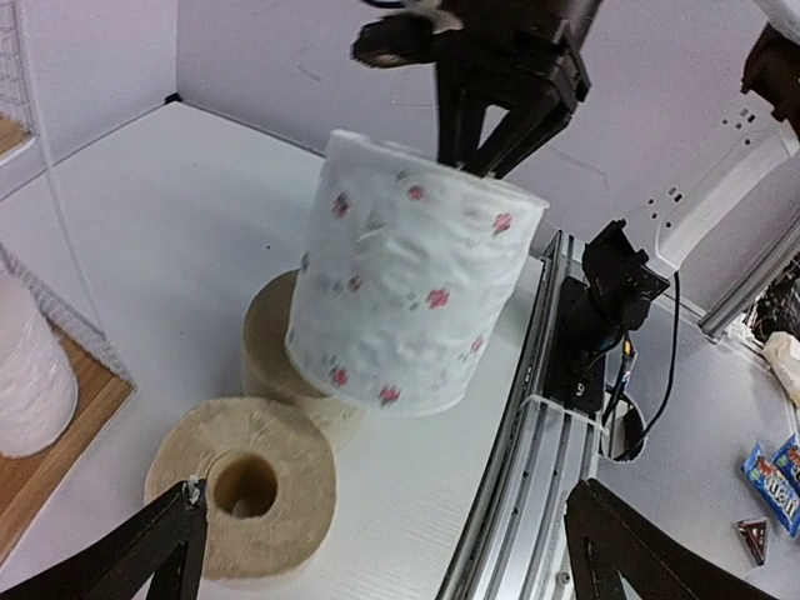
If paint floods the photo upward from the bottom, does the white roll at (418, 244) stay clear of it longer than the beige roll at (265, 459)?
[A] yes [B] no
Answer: A
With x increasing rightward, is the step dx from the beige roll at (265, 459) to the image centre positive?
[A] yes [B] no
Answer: A
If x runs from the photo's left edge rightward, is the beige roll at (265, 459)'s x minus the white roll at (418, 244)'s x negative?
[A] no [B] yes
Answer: B
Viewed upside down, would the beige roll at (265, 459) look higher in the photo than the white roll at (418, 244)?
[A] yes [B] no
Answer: A
